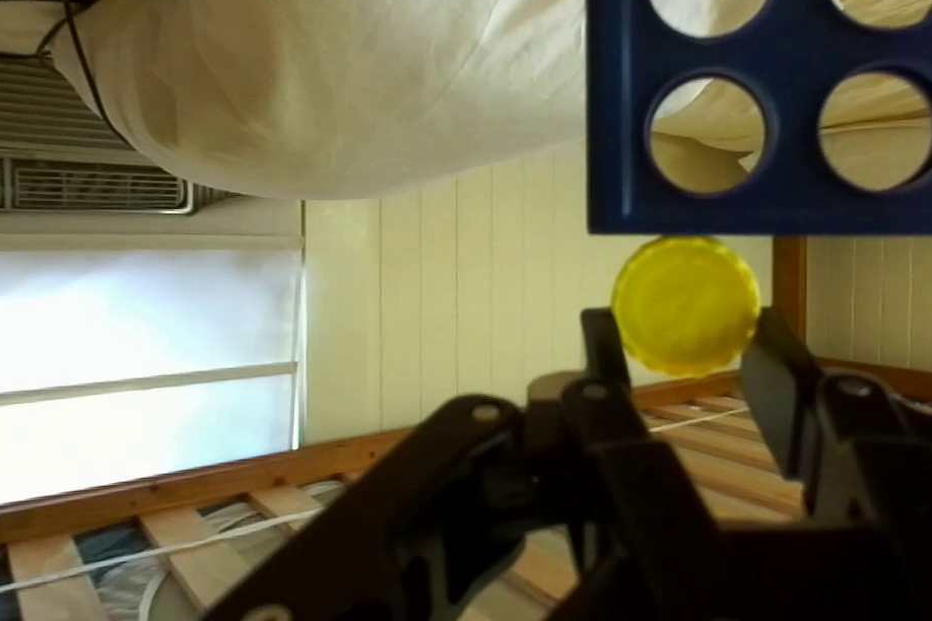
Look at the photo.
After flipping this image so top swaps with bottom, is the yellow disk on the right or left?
right
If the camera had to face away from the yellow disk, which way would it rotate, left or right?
left
